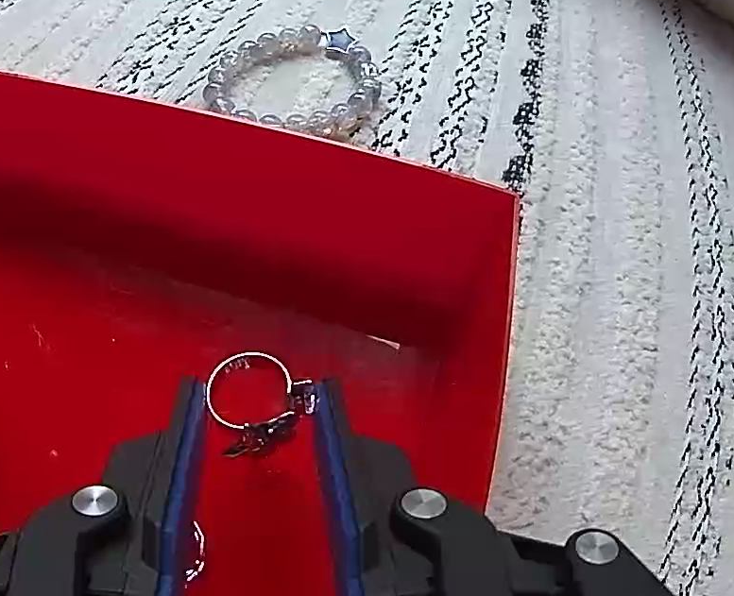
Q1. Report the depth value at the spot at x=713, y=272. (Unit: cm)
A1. 21.7 cm

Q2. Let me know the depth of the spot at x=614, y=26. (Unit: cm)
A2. 28.7 cm

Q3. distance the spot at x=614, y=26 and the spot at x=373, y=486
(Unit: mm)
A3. 303 mm

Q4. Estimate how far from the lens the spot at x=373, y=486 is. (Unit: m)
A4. 0.090 m

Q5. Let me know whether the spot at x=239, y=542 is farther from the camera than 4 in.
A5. Yes

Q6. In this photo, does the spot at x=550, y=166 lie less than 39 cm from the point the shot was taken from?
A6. Yes

